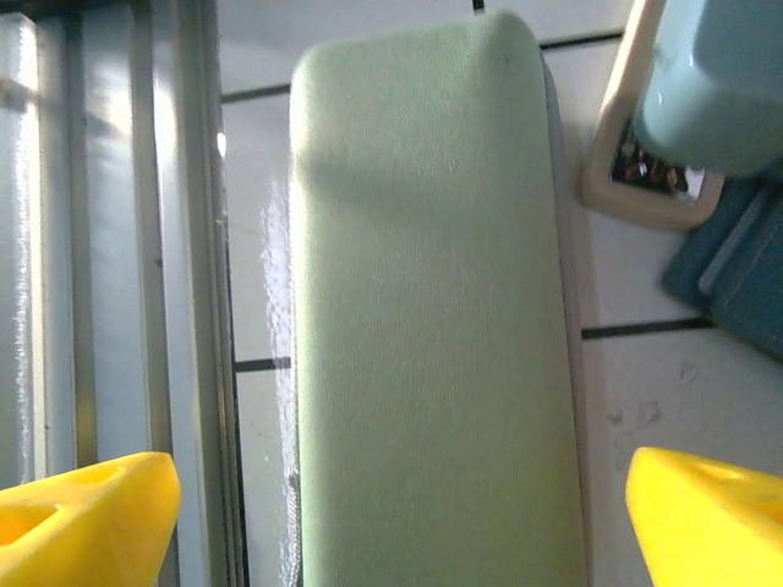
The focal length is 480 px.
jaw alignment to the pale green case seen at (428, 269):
0.7 centimetres right; 2.7 centimetres up.
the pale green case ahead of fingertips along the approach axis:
3.8 centimetres.
